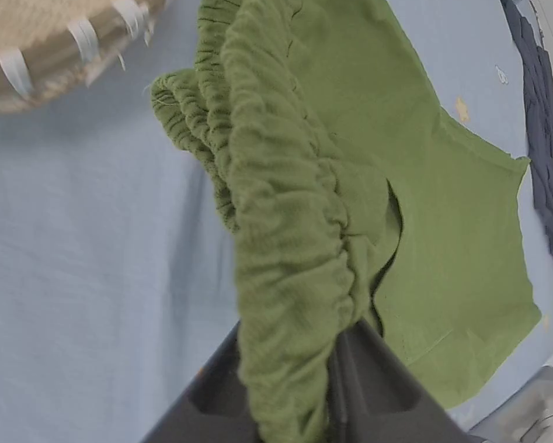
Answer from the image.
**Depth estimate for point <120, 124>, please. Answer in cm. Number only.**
16.5

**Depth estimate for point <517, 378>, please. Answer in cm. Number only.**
39.4

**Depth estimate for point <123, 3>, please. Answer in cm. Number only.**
9.6

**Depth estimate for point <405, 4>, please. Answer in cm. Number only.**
30.5

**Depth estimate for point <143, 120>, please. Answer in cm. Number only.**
17.1

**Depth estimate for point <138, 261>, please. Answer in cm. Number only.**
17.2

